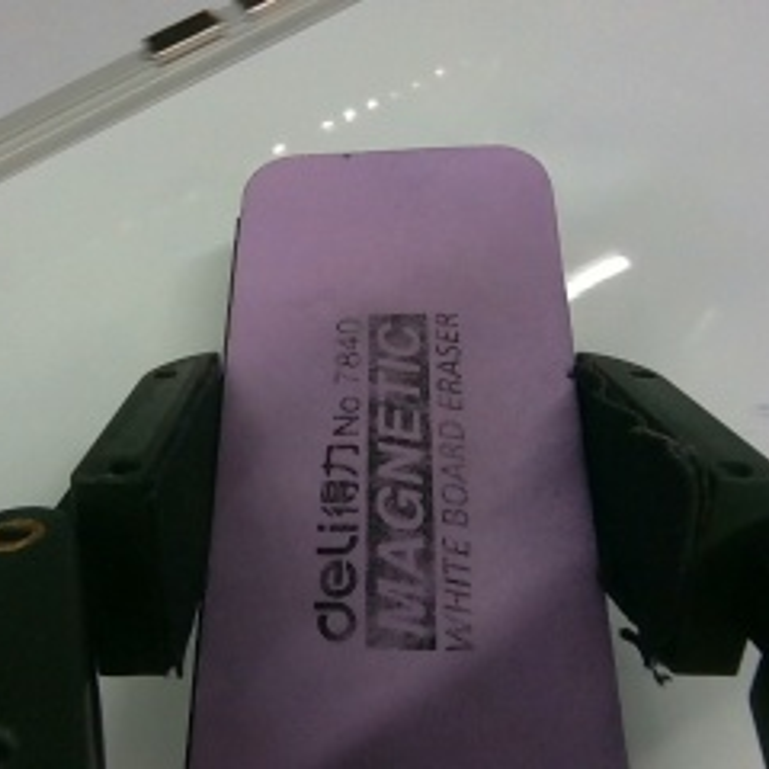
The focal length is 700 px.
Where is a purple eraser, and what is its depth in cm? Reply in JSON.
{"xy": [402, 645], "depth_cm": 7.7}
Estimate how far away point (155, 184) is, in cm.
15.4
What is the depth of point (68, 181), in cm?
15.7
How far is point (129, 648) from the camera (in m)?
0.072
